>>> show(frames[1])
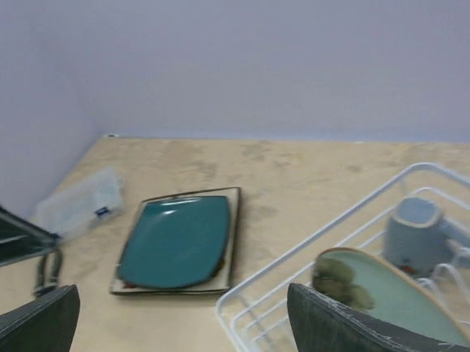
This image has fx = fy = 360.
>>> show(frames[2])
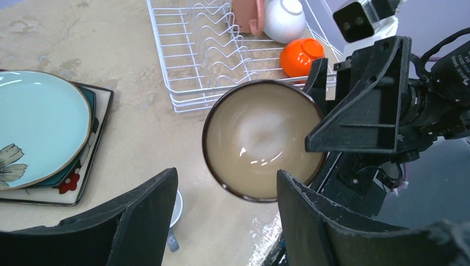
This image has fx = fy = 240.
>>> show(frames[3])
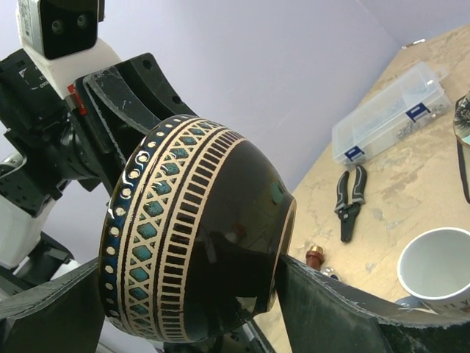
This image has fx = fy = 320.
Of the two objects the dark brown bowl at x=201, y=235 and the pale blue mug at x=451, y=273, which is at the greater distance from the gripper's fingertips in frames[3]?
The pale blue mug
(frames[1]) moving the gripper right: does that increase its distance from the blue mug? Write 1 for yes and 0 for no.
0
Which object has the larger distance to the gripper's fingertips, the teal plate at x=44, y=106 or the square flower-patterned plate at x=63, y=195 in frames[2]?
The teal plate
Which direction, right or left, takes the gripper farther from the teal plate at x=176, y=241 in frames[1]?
Right
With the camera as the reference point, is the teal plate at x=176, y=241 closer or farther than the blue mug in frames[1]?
Farther
